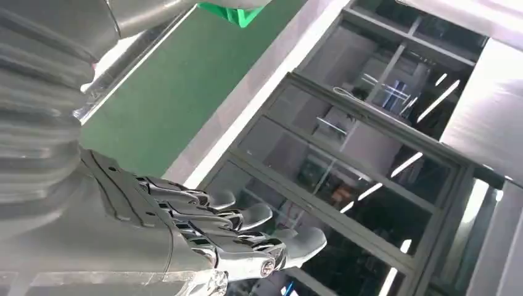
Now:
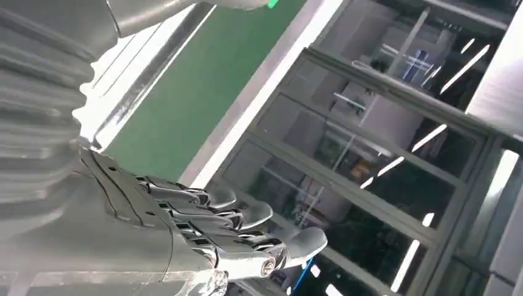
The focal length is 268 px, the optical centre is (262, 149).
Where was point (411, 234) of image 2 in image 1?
[389, 261]
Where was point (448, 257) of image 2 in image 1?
[425, 285]
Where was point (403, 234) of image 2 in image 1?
[381, 260]
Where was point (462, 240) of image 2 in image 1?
[439, 267]
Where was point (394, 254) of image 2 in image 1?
[372, 282]
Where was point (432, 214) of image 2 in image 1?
[410, 240]
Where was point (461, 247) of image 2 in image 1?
[437, 275]
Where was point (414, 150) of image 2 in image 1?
[392, 176]
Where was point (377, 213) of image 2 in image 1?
[356, 238]
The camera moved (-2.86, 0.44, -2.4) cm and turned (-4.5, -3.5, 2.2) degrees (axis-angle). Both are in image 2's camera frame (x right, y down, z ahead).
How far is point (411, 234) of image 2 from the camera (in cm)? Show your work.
Same point in image 1: (389, 261)
Lens distortion: small
With the camera's turn undone = (389, 261) rotated by (4.5, 3.5, -2.2) degrees = (410, 235)
Parallax in x = 410 - 411 = -1 px, too small to triangulate
Depth ≈ 269.2 cm
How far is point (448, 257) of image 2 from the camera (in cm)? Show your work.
Same point in image 1: (425, 285)
Lens distortion: small
With the camera's turn undone = (425, 285) rotated by (4.5, 3.5, -2.2) degrees = (447, 258)
Parallax in x = 447 - 448 = -1 px, too small to triangulate
Depth ≈ 254.6 cm
